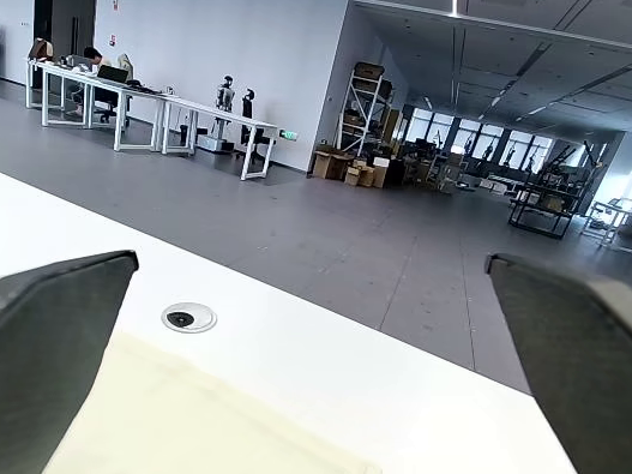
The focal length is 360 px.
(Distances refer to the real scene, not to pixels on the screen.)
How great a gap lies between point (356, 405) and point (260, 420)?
8.7 cm

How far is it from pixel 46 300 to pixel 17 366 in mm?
12

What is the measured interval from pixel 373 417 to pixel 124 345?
0.752 ft

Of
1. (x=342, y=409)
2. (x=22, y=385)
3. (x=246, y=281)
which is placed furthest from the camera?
(x=246, y=281)

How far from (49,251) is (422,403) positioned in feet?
1.50

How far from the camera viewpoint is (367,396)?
33.2cm

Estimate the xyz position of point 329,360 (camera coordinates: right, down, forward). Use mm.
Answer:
(13, 125, 366)

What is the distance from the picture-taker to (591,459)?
0.06 m

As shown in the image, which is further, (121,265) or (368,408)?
(368,408)

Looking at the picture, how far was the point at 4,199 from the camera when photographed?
54.1 cm

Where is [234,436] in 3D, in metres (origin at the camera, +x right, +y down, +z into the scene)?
(-0.060, 0.146, 0.267)

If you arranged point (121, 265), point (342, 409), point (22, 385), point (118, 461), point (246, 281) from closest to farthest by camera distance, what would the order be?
point (22, 385) → point (121, 265) → point (118, 461) → point (342, 409) → point (246, 281)

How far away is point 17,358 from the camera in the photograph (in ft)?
0.18

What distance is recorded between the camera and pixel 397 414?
31.9cm

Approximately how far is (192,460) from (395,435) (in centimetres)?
15.8

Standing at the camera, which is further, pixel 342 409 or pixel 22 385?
pixel 342 409

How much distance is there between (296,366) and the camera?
0.35m

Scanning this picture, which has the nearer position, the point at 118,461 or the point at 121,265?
the point at 121,265

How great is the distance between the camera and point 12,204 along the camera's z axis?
53.6cm

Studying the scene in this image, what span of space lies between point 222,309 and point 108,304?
0.33m

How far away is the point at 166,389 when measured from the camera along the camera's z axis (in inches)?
11.48

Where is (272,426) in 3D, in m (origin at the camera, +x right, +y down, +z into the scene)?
(-0.033, 0.147, 0.282)

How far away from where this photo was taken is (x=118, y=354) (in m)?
0.31
